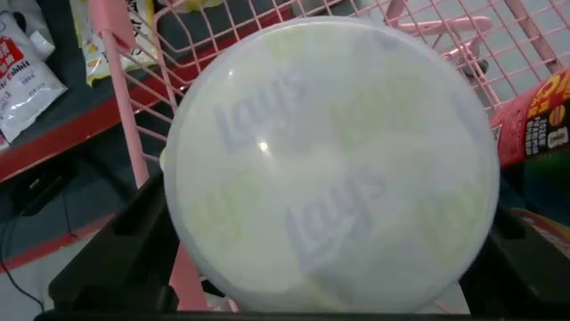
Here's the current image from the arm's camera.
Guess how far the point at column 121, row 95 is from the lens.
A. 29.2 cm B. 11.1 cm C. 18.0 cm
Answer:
C. 18.0 cm
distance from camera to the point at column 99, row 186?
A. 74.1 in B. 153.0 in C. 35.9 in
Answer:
C. 35.9 in
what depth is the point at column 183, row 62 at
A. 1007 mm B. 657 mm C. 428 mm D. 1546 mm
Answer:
C. 428 mm
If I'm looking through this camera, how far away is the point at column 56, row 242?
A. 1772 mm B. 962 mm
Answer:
B. 962 mm
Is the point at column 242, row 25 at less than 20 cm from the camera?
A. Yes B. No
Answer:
B. No
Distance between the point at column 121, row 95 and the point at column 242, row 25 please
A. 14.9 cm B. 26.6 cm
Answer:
B. 26.6 cm
